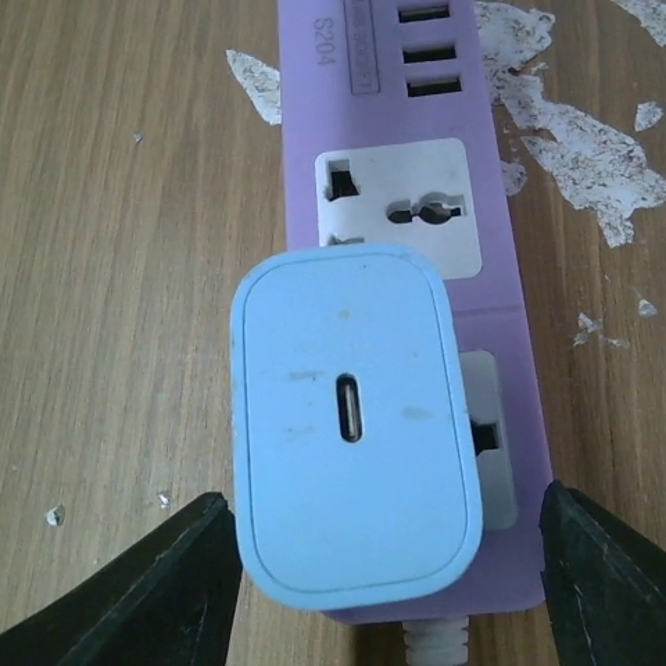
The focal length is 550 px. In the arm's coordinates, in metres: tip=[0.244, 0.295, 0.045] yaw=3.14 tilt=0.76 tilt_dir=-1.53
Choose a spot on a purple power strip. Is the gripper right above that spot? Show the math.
Purple power strip: pixel (350, 79)
Where the gripper would land: (390, 521)
Offset right in the image ≈ -0.008 m
Offset up in the image ≈ 0.098 m
Image right, in the arm's axes = (cos(yaw), sin(yaw)) = (cos(3.14), sin(3.14)) = (-1.000, 0.002)
Image up, in the arm's axes = (-sin(yaw), cos(yaw)) = (-0.002, -1.000)
Move = offset right × image right + offset up × image up = -0.008 × (-1.000, 0.002) + 0.098 × (-0.002, -1.000) = (0.008, -0.098) m
Target = tip + move = (0.244, 0.295) + (0.008, -0.098) = (0.252, 0.197) m
Distance to move = √(0.008² + (-0.098)²) = 0.098 m
Lined up (within 0.02 m)? 0.098 ≥ 0.02, so no
